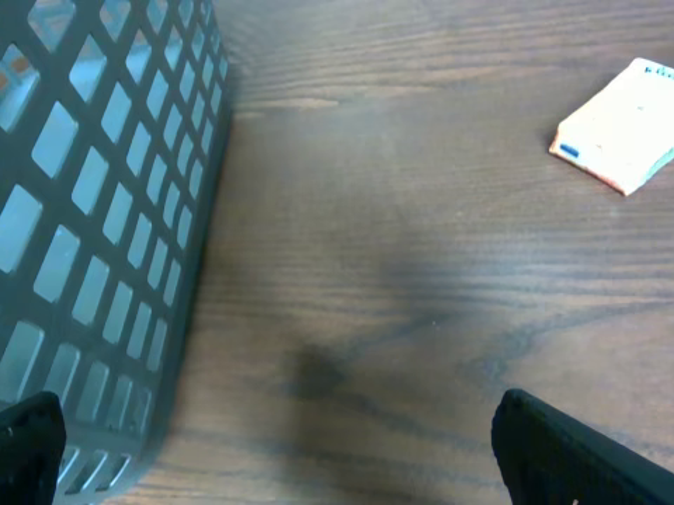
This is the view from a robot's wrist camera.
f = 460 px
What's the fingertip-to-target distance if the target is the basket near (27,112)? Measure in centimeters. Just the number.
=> 11
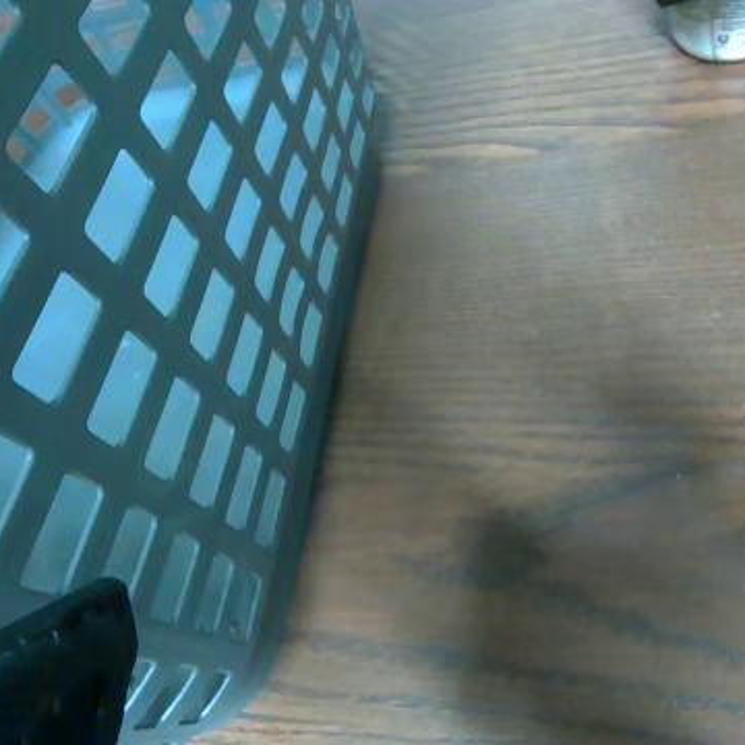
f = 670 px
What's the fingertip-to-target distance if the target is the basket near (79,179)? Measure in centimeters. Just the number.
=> 11
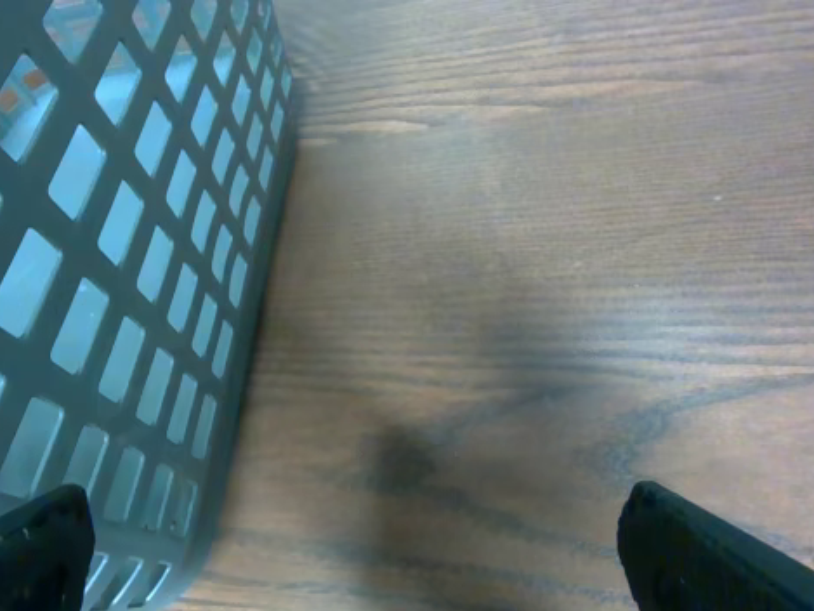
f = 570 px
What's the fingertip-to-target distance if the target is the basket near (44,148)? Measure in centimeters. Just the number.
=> 11
